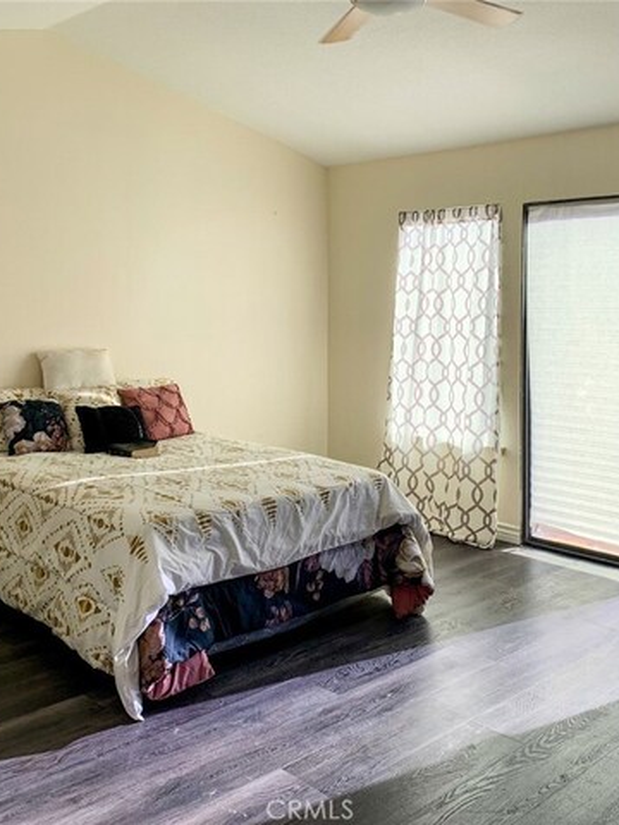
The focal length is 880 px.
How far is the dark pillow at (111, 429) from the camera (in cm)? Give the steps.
Opposite edges: (80, 429), (147, 429)
Real span ≈ 33.4 cm
Span in pixels = 147 - 80 = 67 px
Distance = focal length * real span / span in pixels = 880 * 33.4 / 67 = 438.7 cm
